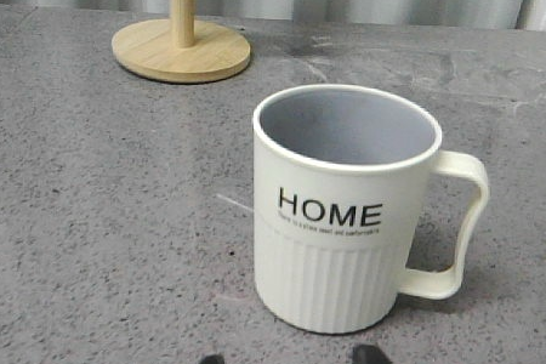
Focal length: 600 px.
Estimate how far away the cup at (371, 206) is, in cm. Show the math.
Actual span ≈ 11.7 cm
Opposite edges: (370, 88), (372, 324)
Span in the image = sqrt((372 - 370)^2 + (324 - 88)^2) = 236 px
Distance = focal length * actual span / span in the image = 600 * 11.7 / 236 = 29.7 cm
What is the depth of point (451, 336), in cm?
29.9
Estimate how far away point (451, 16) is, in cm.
71.7
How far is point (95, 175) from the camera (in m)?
0.393
